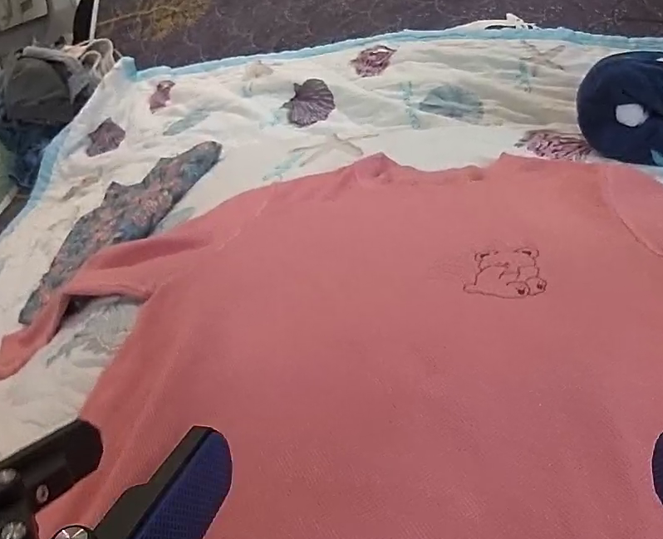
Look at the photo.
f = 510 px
At what distance from the camera does point x=14, y=297 appear? 70.7 centimetres.
Which one is closer up, point x=405, y=278 or point x=359, y=107? Point x=405, y=278.
Between point x=571, y=218 and point x=508, y=375, what's closest to the camera? Point x=508, y=375.
What depth does the camera see point x=423, y=17 at? 99.4 centimetres.
In three-dimensional space, how far apart are point x=359, y=107 and point x=14, y=297? 65.3 centimetres.
At what distance from the camera does point x=372, y=452 appear? 21.5 centimetres.
